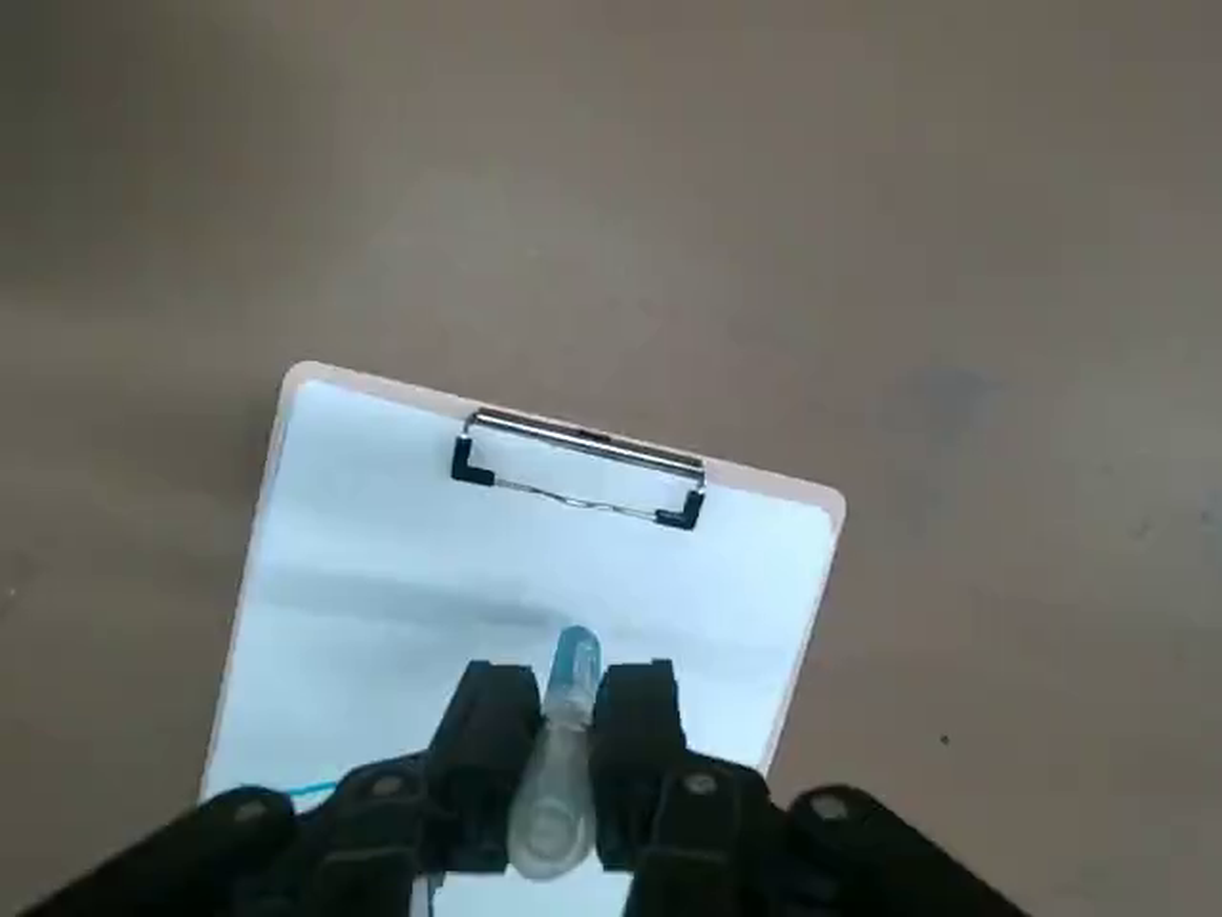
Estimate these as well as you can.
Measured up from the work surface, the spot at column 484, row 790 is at 17.8 cm.
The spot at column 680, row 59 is 0.0 cm above the work surface.
